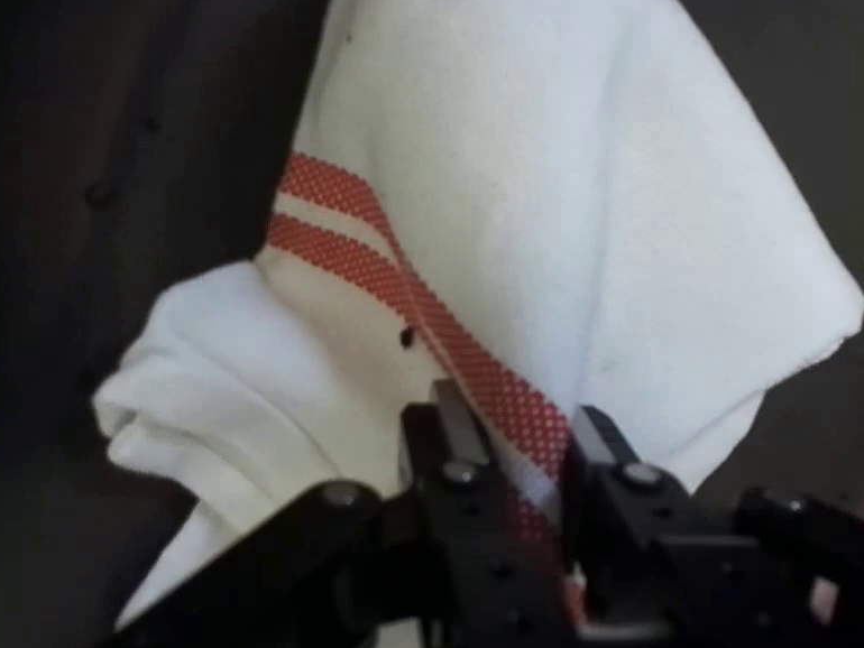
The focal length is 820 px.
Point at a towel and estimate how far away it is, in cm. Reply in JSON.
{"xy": [548, 241], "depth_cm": 13.8}
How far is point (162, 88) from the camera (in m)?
0.180
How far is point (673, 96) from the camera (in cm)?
14.9
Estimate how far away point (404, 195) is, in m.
0.150
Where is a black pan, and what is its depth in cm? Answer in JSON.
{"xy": [69, 79], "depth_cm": 16.9}
